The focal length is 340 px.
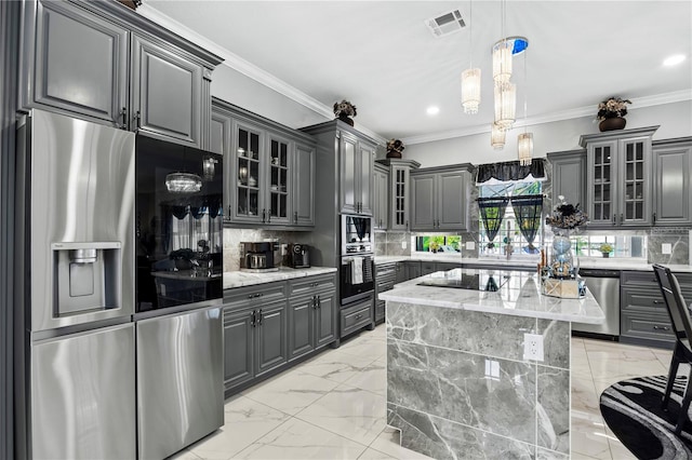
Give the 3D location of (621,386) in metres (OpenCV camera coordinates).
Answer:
(2.40, 1.36, 2.96)

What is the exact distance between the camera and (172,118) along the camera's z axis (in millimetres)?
2203

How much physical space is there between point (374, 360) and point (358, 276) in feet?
3.55

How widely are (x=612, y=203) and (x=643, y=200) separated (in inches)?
12.6

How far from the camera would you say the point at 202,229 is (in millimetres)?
2154

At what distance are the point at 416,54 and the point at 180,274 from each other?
9.89 ft

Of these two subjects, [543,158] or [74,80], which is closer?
[74,80]

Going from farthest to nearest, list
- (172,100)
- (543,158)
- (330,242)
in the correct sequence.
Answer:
(543,158) → (330,242) → (172,100)

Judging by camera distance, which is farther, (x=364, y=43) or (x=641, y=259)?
(x=641, y=259)

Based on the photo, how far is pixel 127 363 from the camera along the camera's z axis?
1.80 metres

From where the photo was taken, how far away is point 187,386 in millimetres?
2084

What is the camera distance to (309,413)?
2545 millimetres

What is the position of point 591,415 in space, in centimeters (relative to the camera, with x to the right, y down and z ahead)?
(181, 136, 249)

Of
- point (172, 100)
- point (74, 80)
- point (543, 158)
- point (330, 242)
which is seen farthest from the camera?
point (543, 158)

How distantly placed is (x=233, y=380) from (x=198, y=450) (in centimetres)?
63

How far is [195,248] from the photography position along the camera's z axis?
2.11 m

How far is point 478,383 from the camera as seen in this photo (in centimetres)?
191

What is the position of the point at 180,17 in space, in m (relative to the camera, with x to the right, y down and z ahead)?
(-1.39, -1.79, 2.85)

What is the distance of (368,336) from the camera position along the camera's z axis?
448 cm

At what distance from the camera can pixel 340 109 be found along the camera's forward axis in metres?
4.37

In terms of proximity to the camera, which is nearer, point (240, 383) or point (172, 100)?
point (172, 100)

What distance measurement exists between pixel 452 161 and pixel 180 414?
17.8ft

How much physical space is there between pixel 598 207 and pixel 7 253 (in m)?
5.78
